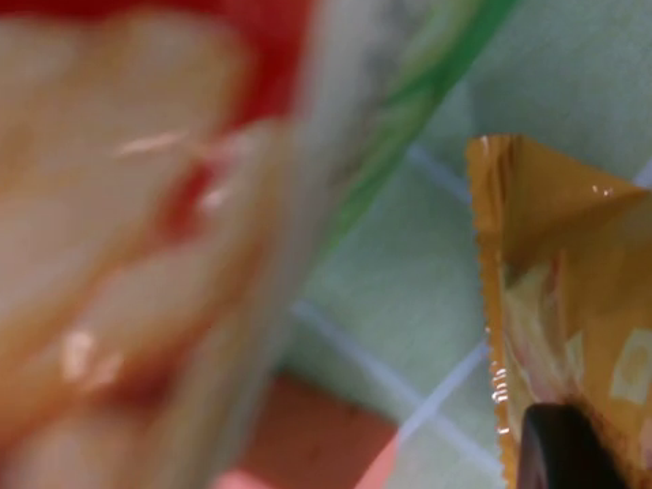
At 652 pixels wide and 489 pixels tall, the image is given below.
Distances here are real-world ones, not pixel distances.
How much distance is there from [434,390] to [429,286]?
0.081ft

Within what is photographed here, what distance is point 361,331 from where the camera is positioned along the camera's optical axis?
0.183 m

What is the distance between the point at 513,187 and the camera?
14.2 cm

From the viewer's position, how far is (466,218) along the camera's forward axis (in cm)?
16.0

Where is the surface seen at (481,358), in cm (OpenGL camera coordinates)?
(3.2, -2.4, -17.0)

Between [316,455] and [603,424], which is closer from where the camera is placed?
[603,424]

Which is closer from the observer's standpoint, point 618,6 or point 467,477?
point 618,6

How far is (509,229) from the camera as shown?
0.467 feet

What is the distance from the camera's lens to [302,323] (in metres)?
0.190

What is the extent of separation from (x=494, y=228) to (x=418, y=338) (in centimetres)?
3.9

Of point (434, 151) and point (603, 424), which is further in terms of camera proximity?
point (434, 151)

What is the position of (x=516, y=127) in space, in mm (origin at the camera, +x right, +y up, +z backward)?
(35, 21, -150)

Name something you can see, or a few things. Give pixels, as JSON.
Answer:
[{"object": "small yellow packet", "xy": [640, 319]}]

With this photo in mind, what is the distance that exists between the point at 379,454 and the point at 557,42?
0.303 ft

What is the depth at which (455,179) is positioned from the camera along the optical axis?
0.159 metres

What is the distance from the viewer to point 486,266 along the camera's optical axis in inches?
5.95

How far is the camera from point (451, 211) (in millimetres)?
161

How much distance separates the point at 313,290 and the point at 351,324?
12mm
